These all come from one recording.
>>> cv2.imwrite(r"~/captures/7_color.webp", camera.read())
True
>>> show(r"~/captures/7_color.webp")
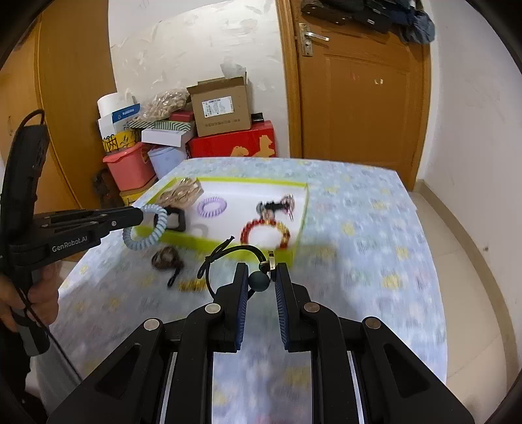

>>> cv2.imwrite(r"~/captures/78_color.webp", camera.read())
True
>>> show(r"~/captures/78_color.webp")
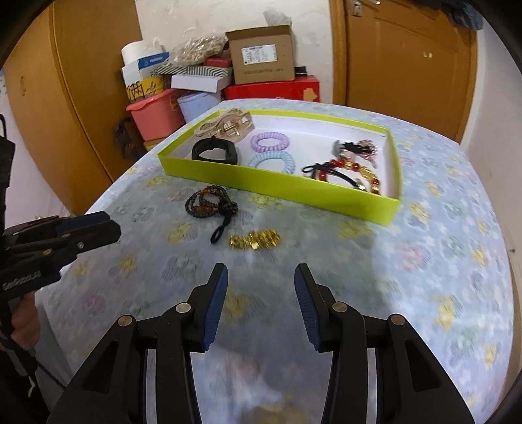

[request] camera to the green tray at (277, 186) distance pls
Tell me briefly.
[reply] Roughly 17.9 cm from the viewpoint.
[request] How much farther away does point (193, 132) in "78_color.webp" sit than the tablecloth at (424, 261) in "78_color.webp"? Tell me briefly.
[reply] 14.9 cm, approximately.
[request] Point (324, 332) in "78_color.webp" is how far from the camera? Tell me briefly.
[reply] Estimated at 6.5 cm.
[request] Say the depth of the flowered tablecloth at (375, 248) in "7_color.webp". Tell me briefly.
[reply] 23.9 cm or so.
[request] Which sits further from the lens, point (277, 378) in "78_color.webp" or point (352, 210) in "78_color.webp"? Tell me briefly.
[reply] Point (352, 210) in "78_color.webp" is the more distant one.
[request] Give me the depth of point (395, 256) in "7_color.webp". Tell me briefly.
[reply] 22.3 cm or so.
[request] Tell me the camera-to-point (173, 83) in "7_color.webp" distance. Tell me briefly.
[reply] It's roughly 79.6 cm from the lens.
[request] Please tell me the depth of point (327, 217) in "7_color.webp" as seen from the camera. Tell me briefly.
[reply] Approximately 29.8 cm.
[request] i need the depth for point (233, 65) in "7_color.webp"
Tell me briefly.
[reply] Its depth is about 62.8 cm.
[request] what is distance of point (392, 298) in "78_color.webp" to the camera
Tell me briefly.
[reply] I'd estimate 11.4 cm.
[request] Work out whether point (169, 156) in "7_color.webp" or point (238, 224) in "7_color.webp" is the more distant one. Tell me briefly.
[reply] Point (169, 156) in "7_color.webp" sits farther back.
